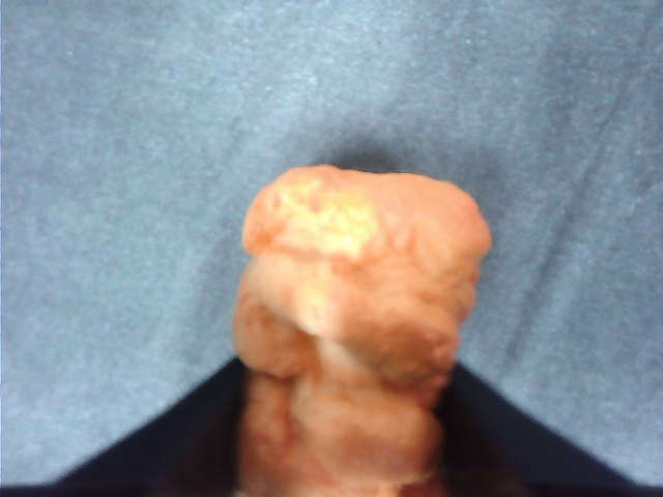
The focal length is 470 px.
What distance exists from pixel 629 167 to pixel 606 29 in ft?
0.130

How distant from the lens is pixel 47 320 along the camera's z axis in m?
0.144

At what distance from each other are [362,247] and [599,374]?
9.3cm

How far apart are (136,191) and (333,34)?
0.246 ft

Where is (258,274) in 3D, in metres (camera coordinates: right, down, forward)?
(-0.015, 0.005, 0.089)

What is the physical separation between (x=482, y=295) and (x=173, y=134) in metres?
0.103

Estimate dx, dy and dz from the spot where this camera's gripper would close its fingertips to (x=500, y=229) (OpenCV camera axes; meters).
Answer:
(0.045, -0.035, 0.012)

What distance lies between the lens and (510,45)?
0.440 feet

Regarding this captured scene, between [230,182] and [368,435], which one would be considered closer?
[368,435]

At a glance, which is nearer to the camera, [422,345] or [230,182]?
[422,345]

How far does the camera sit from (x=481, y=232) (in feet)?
0.295

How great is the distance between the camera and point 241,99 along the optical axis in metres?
0.139

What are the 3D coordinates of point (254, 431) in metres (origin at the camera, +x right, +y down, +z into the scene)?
(-0.016, 0.034, 0.087)

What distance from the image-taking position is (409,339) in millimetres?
81

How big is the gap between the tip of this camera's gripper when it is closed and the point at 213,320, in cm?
4.3

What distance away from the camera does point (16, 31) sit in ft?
0.471

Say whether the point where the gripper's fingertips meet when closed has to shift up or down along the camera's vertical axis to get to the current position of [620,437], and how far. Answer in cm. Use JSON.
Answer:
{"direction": "down", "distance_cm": 2.4}

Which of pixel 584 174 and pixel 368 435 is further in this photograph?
pixel 584 174

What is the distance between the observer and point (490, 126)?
0.442ft

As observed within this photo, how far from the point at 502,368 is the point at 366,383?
0.068 m

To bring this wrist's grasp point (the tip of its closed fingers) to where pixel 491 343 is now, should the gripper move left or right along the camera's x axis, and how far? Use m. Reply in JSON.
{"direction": "right", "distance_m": 0.043}

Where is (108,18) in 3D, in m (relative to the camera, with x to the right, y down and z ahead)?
(-0.070, -0.069, 0.141)

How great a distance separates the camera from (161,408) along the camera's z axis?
0.464 feet

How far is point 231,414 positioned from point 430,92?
0.101m

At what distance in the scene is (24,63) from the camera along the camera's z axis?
0.471 ft
